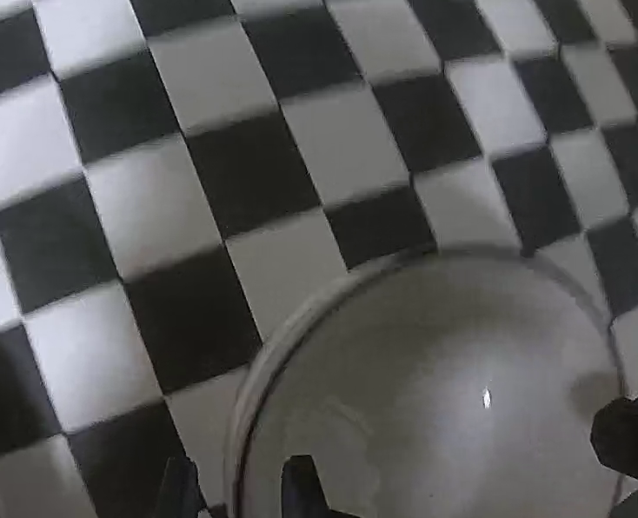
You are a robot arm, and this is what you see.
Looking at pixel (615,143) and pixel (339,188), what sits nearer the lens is pixel (339,188).
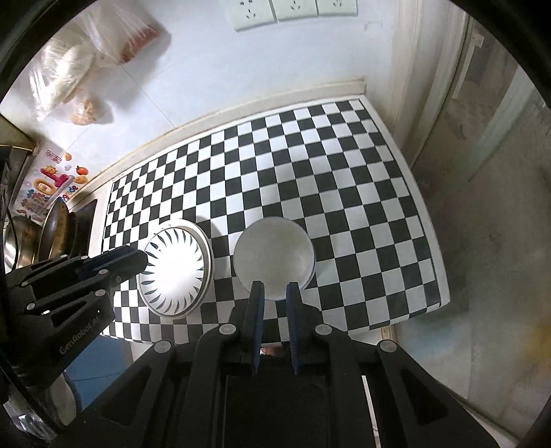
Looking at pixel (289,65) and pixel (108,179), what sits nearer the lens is pixel (289,65).
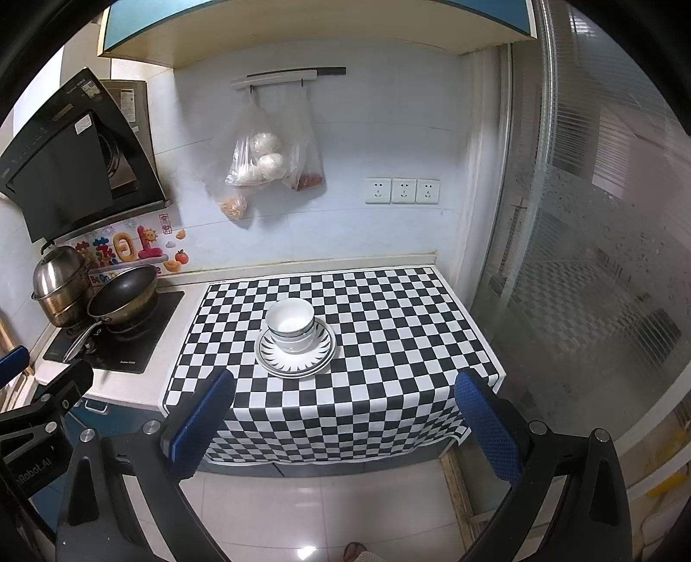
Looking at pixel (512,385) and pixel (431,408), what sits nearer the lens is pixel (431,408).
